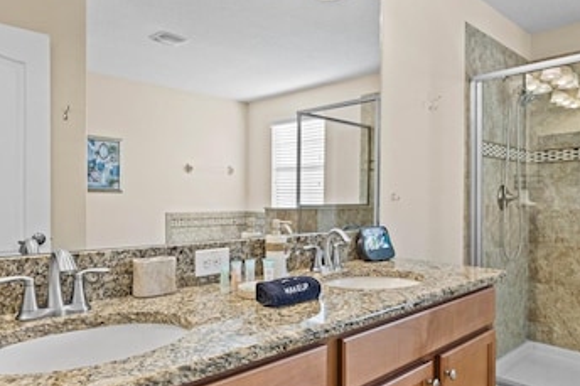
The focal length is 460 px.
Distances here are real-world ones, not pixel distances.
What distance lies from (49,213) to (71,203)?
6 centimetres

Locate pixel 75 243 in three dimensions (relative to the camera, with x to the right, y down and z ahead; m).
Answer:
(-0.57, 0.13, 1.21)

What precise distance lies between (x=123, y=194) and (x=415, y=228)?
1.54 metres

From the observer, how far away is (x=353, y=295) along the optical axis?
1308 mm

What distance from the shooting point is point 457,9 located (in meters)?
2.69

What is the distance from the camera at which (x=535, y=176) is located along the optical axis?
3208mm

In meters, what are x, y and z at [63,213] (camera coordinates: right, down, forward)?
(-0.59, 0.05, 1.20)

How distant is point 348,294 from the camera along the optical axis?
133 centimetres

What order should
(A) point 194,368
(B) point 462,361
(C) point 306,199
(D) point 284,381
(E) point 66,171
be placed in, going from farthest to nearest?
(C) point 306,199
(B) point 462,361
(E) point 66,171
(D) point 284,381
(A) point 194,368

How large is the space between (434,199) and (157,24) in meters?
1.70

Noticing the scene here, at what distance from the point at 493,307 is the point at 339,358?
891mm

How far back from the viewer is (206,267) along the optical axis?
1.44 metres

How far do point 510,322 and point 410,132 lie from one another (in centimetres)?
162

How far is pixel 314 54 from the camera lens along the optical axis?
188cm

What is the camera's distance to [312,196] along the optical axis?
6.15 ft

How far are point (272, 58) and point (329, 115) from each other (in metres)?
0.36

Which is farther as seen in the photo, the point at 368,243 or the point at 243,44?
the point at 368,243

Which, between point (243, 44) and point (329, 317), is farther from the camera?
point (243, 44)

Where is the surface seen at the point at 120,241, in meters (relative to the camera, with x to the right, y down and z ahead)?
(-0.48, 0.14, 1.29)

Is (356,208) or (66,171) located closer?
(66,171)

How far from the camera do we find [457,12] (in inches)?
106

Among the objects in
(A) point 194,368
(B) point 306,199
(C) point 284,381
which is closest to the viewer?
(A) point 194,368

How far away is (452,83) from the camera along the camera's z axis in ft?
8.74
